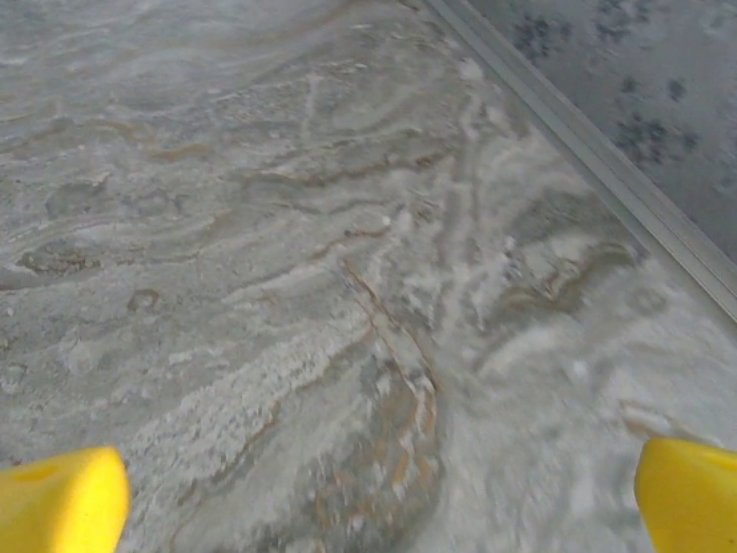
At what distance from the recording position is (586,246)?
259mm

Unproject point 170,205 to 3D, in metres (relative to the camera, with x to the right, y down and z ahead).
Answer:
(-0.103, -0.037, 0.272)

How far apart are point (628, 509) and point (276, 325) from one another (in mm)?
165

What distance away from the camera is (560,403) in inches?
8.72

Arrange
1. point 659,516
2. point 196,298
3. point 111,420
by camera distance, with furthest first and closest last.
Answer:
point 196,298 > point 111,420 > point 659,516

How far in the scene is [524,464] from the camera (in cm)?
21.0

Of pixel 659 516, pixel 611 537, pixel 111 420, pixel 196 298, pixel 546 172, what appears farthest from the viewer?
pixel 546 172

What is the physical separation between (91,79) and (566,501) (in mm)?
345

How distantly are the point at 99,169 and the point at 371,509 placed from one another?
0.739 ft

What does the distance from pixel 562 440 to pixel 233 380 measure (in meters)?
0.141

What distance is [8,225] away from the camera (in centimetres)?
26.6

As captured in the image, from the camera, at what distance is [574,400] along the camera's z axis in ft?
0.727

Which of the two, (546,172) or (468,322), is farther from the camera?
(546,172)

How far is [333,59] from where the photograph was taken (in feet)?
1.068

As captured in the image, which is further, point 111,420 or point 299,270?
point 299,270

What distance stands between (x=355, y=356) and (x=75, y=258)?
0.148 meters

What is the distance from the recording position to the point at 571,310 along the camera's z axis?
242mm

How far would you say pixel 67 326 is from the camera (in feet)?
0.785

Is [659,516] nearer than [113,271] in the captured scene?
Yes

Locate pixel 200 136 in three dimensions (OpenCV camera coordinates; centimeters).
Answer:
(-9.5, -8.0, 29.5)

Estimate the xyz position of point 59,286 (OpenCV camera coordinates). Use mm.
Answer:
(-148, 5, 249)

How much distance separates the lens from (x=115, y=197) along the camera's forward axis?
274mm

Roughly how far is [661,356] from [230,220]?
8.52 inches
